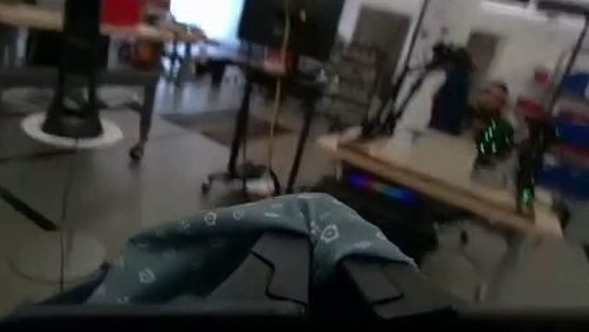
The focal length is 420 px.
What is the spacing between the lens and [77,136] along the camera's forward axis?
1603mm

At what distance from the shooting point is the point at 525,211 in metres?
2.025

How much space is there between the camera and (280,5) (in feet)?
7.548

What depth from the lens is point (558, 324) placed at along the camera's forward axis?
0.037 meters

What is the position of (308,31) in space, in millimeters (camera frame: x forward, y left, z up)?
(2327, -78, 749)

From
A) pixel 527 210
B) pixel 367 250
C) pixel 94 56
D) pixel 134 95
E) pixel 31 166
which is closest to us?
pixel 367 250

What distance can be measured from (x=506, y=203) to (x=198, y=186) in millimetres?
1903

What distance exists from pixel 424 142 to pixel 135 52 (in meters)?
2.113

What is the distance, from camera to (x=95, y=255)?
1970mm

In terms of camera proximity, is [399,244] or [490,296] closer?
[399,244]

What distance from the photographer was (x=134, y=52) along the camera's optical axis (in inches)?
117.40

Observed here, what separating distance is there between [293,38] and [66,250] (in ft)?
5.260

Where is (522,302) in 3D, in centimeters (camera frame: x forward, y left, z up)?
(272.9, -139.9, -83.9)

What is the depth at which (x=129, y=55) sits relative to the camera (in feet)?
9.798

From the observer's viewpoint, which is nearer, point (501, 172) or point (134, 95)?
point (501, 172)

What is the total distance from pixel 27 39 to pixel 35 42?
4.1 centimetres

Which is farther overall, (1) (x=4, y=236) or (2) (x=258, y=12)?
(2) (x=258, y=12)

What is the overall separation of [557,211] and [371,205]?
36.89 inches

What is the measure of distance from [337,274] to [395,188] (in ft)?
6.851

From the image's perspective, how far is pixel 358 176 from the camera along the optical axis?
213.2cm

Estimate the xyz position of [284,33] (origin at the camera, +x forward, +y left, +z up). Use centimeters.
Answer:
(234.2, 6.1, 74.9)

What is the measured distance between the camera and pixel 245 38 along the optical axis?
7.819 feet

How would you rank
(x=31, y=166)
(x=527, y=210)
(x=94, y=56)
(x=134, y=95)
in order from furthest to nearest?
(x=134, y=95)
(x=31, y=166)
(x=527, y=210)
(x=94, y=56)
